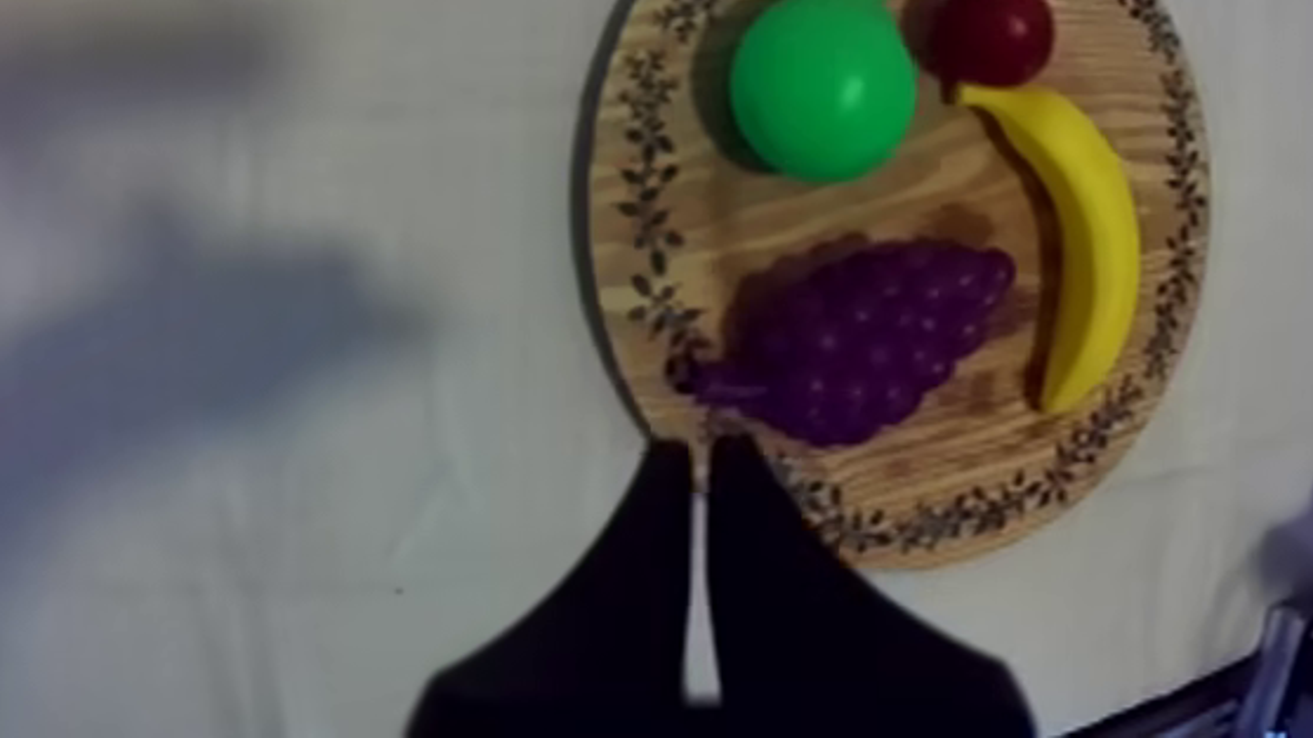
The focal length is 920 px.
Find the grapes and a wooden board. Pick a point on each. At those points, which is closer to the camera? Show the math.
Grapes: at (863, 335), depth ≈ 33.3 cm
Wooden board: at (986, 430), depth ≈ 40.6 cm
Comparison: 33.3 < 40.6
Closer: grapes
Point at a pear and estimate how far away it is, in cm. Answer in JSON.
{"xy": [823, 83], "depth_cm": 31.3}
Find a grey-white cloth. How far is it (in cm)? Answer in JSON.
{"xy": [368, 135], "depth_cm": 31.7}
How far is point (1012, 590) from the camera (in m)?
0.420
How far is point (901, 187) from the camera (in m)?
0.385
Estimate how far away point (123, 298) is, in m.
0.290
